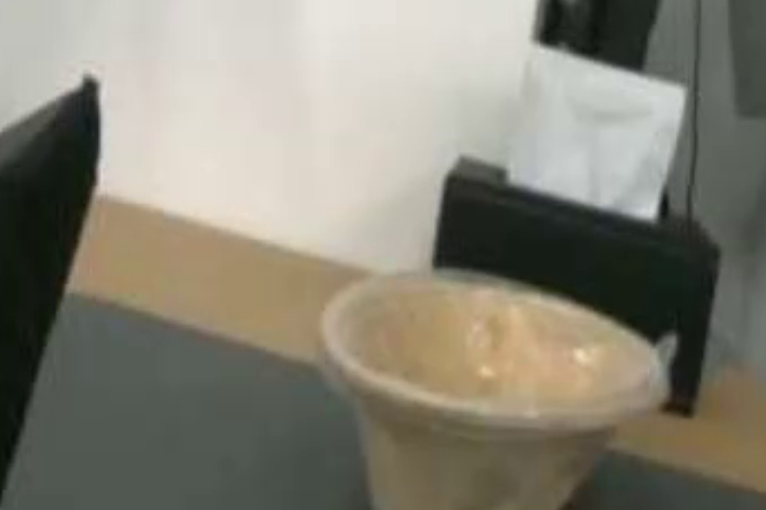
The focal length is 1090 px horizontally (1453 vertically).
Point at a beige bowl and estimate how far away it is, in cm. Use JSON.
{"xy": [502, 444], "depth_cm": 43.6}
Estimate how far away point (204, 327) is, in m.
0.69
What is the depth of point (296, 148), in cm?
95.3
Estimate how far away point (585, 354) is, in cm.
57.7
